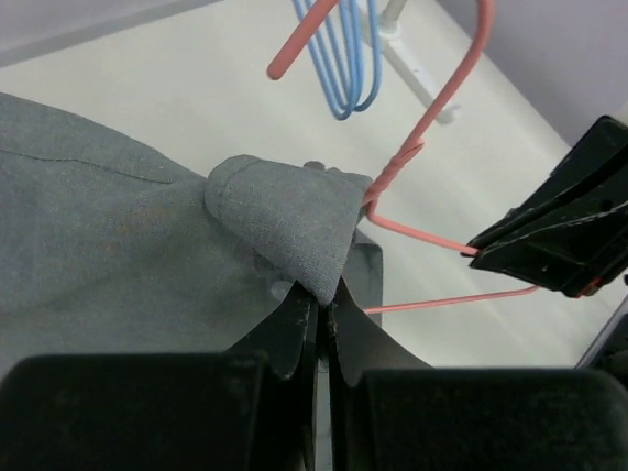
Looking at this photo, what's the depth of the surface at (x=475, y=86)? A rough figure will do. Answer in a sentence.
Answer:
It's roughly 0.71 meters from the lens.
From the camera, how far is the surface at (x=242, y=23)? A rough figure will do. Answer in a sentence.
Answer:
That's 0.61 meters.
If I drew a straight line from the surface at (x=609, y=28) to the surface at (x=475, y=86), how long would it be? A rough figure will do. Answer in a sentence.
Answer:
It comes to 0.20 meters.
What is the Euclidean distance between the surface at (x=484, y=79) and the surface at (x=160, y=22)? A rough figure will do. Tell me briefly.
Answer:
Estimated: 0.52 meters.
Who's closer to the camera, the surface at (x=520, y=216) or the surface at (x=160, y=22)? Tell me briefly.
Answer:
the surface at (x=520, y=216)
